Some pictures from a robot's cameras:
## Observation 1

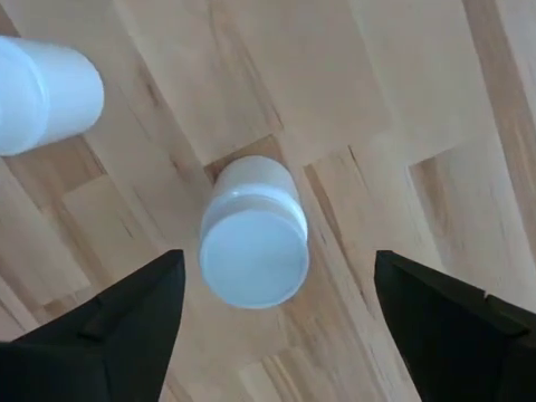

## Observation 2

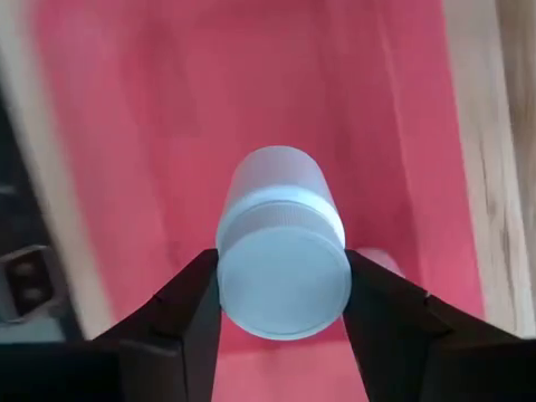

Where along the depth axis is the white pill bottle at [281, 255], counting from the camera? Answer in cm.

Maybe 9.0 centimetres.

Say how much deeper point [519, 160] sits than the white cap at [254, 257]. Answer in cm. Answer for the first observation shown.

Roughly 6.6 centimetres farther from the camera.

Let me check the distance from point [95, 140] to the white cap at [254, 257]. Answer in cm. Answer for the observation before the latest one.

About 10.8 centimetres, straight-line.

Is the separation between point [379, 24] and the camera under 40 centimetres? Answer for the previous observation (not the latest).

Yep.

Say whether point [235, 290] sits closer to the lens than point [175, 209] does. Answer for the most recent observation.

Yep.

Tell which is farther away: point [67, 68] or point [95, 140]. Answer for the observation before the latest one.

point [95, 140]

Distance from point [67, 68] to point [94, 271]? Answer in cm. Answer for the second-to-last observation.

Somewhere around 10.8 centimetres.

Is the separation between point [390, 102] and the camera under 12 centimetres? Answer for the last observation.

Nope.

